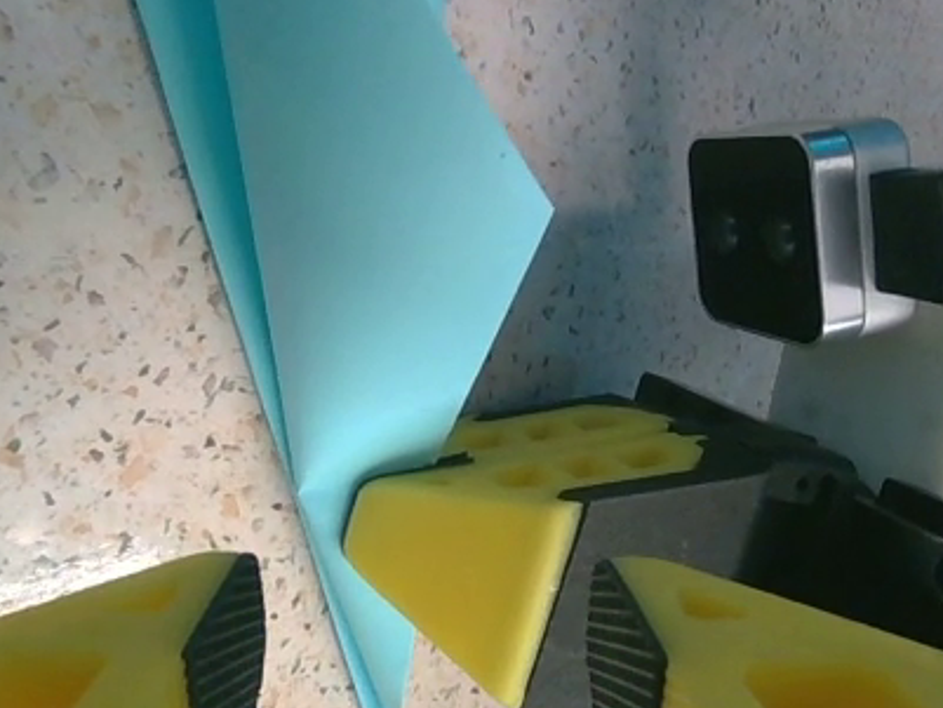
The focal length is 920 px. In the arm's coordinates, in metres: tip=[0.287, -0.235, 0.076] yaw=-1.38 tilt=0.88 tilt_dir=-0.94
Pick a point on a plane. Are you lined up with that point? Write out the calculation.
Plane: pixel (344, 149)
Where the gripper would land, going straight down: (106, 446)
Offset right in the image ≈ 0.034 m
Offset up in the image ≈ 0.044 m
Image right, in the arm's axes = (cos(yaw), sin(yaw)) = (cos(-1.38), sin(-1.38)) = (0.190, -0.982)
Image up, in the arm's axes = (-sin(yaw), cos(yaw)) = (0.982, 0.190)
Move = offset right * image right + offset up * image up = 0.034 * (0.190, -0.982) + 0.044 * (0.982, 0.190) = (0.050, -0.025) m
Goal = tip + move = (0.287, -0.235) + (0.050, -0.025) = (0.337, -0.260) m
Length of the move = sqrt(0.050^2 + (-0.025)^2) = 0.056 m
Lined up (within 0.02 m)? 0.056 >= 0.02, so no
